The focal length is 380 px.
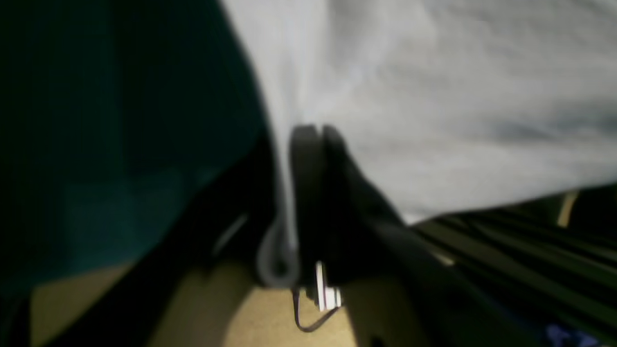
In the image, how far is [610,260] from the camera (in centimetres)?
29.0

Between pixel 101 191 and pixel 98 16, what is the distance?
5.7 cm

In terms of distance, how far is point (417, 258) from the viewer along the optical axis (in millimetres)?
67

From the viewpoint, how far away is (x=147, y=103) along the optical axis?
0.127 meters

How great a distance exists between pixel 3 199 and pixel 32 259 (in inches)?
0.87

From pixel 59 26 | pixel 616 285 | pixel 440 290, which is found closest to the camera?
pixel 440 290

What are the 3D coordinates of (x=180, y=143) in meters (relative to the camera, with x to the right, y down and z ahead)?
(-0.045, -0.011, 0.133)

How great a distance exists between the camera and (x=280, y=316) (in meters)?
1.015

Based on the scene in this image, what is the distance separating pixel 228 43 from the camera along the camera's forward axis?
132mm

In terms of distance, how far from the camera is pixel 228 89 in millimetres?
135

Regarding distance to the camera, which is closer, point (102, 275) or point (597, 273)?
point (102, 275)

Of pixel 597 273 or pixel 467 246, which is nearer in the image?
pixel 597 273

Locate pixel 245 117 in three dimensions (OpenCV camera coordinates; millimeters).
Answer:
(-23, -20, 138)

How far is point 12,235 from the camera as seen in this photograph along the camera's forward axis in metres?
0.121

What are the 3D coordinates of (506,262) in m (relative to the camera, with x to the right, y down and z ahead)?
(0.186, 0.083, 0.355)

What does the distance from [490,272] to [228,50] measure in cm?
34.6

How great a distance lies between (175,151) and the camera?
0.133 meters

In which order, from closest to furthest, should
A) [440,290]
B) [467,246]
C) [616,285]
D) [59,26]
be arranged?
[440,290] → [59,26] → [616,285] → [467,246]

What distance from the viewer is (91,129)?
123 millimetres

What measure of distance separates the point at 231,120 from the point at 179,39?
0.032 meters

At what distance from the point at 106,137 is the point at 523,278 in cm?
35.4

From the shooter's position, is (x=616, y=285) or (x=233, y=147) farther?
(x=616, y=285)

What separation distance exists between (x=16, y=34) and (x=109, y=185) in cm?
5.3
